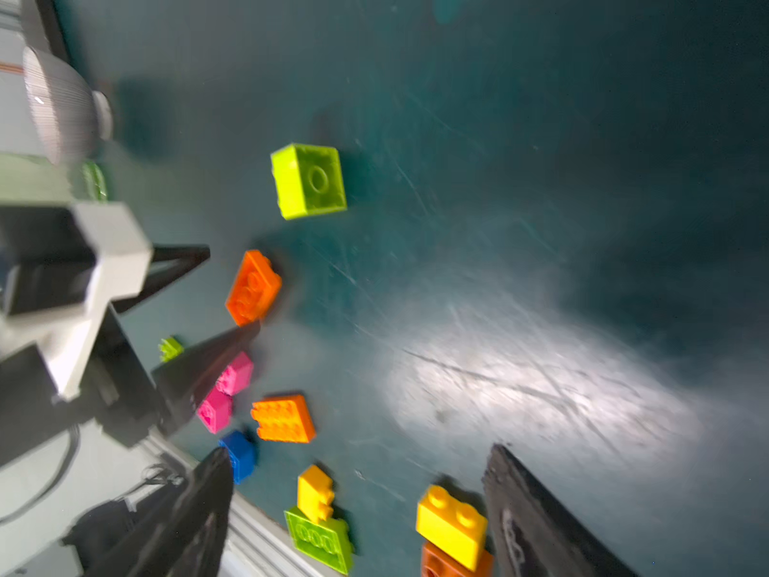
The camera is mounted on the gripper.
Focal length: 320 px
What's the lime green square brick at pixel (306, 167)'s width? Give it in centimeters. 3.7 cm.
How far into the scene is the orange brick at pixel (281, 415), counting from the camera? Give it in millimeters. 262 mm.
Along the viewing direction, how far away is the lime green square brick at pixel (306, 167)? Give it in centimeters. 16.7 cm.
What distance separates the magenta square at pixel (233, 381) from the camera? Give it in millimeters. 289 mm.
